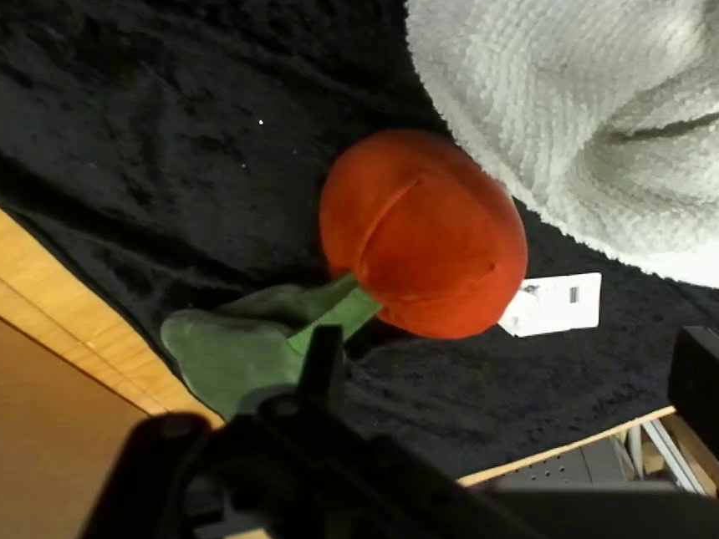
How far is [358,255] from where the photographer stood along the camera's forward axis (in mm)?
215

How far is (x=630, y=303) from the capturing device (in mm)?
292

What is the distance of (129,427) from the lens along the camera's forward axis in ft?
1.110

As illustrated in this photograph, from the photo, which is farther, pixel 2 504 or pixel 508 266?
pixel 2 504

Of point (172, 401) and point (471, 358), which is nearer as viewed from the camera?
point (471, 358)

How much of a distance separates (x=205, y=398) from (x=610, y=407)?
214 millimetres

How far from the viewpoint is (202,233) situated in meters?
0.279

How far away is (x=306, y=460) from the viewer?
99 millimetres

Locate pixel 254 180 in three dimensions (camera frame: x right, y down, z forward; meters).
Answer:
(-0.044, -0.038, 0.262)

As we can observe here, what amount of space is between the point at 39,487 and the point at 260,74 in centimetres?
20.7

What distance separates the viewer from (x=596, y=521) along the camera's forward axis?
8.7 centimetres

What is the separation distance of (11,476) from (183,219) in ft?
0.440

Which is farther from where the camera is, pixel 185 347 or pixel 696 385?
pixel 185 347

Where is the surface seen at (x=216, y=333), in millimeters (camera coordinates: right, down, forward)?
(-59, 27, 258)

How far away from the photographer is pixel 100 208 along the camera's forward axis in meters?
0.274

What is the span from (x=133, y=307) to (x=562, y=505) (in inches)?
9.95

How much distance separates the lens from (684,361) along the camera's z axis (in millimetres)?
150

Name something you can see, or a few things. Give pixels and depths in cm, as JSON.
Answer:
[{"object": "red plush", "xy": [425, 235], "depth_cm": 20.5}]
